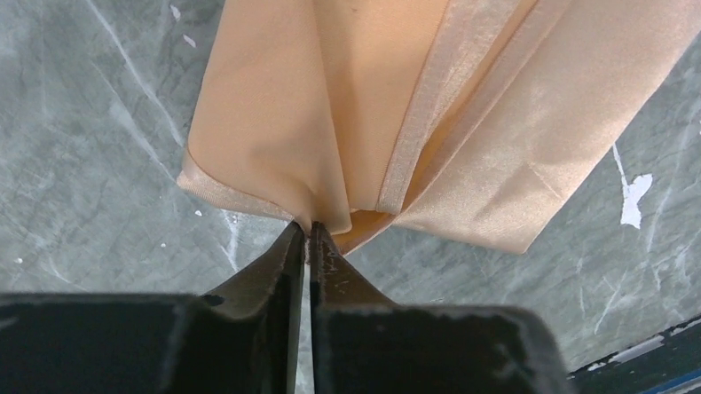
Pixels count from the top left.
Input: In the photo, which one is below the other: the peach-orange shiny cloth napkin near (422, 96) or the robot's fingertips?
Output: the robot's fingertips
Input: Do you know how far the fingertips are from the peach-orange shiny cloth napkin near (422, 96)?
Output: about 6.5 cm
